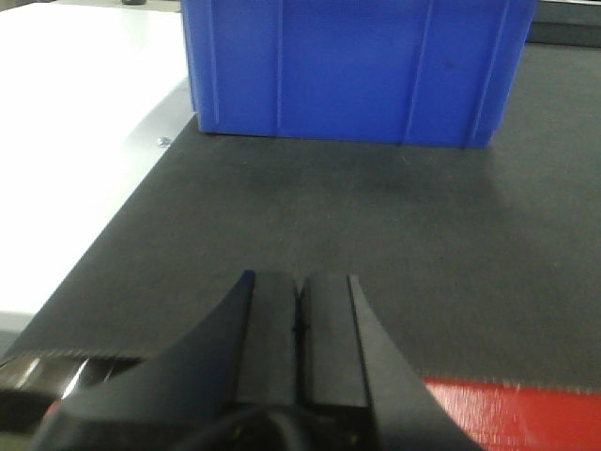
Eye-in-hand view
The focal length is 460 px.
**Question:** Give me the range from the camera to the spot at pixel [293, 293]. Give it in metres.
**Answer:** That's 0.108 m.

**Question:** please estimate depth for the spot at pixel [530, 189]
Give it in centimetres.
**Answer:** Around 43.1 cm.

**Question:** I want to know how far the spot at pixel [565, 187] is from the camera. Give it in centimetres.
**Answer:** Its depth is about 43.7 cm.

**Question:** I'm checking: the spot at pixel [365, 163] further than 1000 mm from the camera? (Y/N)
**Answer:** N

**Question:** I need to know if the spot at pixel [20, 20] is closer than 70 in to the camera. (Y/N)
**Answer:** Y

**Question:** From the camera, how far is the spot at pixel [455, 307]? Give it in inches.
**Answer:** The camera is 11.4 in from the spot at pixel [455, 307].

